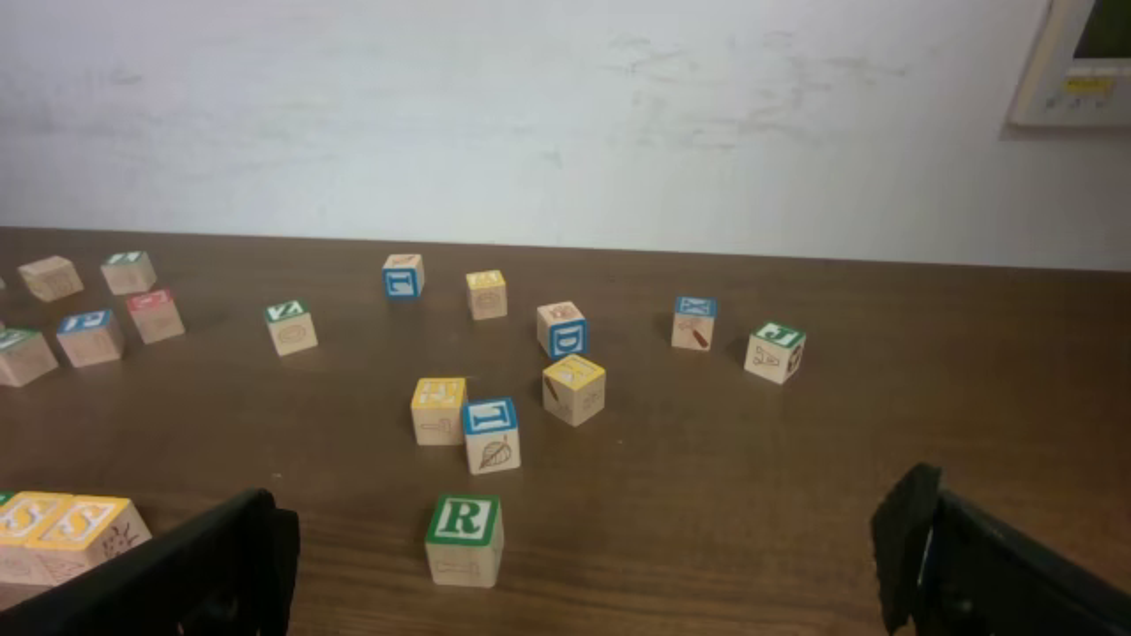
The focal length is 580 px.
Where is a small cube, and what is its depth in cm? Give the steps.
Position in the image: (774, 347)
Edges: (766, 377), (783, 325)
Span in pixels = √((783 - 766)² + (377 - 325)²) = 55 px
Physical span ≈ 4.0 cm
Depth = focal length × physical span / span in pixels = 580 × 4.0 / 55 = 42.2 cm
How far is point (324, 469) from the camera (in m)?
0.341
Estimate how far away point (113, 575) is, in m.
0.061
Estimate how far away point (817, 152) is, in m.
0.551
